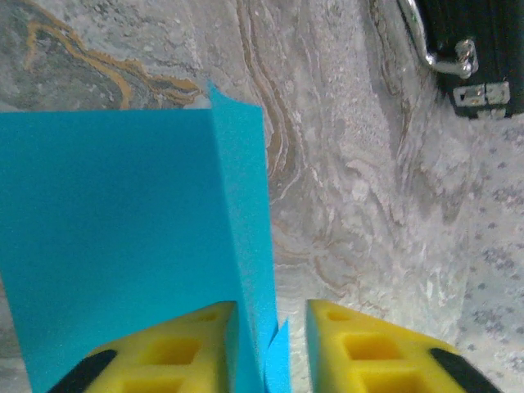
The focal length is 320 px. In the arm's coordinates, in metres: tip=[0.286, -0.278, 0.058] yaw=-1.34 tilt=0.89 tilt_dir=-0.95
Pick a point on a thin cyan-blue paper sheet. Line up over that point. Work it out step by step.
Thin cyan-blue paper sheet: pixel (135, 210)
Going straight down, the gripper lands at: (199, 286)
Error right in the image ≈ -0.020 m
Error up in the image ≈ 0.030 m
Image right, in the arm's axes = (cos(yaw), sin(yaw)) = (cos(-1.34), sin(-1.34)) = (0.229, -0.973)
Image up, in the arm's axes = (-sin(yaw), cos(yaw)) = (0.973, 0.229)
Move = error right × image right + error up × image up = -0.020 × (0.229, -0.973) + 0.030 × (0.973, 0.229) = (0.025, 0.026) m
New position = tip + move = (0.286, -0.278) + (0.025, 0.026) = (0.311, -0.252) m
Distance to move = √(0.025² + 0.026²) = 0.036 m
Already lined up (within 0.02 m)? 0.036 ≥ 0.02, so no
